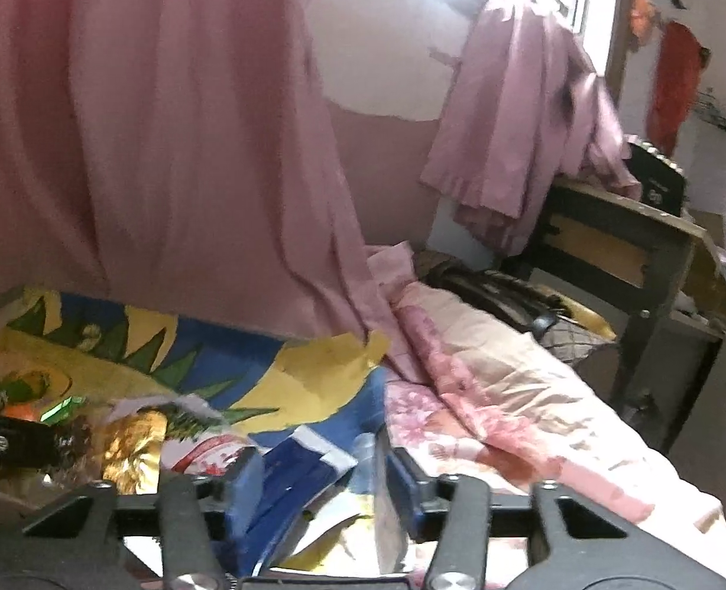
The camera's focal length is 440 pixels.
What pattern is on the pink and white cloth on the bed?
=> A floral pattern
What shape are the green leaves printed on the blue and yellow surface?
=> Long and pointed
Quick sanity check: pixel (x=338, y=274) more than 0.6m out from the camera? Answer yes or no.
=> no
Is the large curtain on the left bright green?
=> No, the large curtain on the left is a dusty pink colour.
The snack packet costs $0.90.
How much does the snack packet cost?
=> The snack packet costs $0.90.
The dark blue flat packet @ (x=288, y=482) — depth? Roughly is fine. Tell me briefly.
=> The z-distance from the camera to the dark blue flat packet @ (x=288, y=482) is 0.20m.
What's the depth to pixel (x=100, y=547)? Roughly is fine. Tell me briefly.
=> Looking through the camera, pixel (x=100, y=547) is about 0.05m away.
